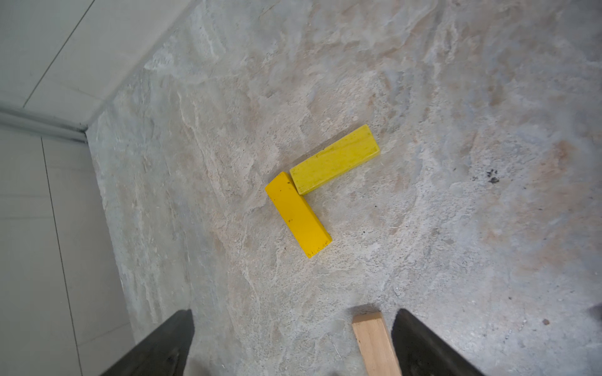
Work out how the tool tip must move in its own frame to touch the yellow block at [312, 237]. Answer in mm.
right 20, down 43 and forward 111
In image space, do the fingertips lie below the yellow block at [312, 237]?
yes
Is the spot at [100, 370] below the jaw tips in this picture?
yes
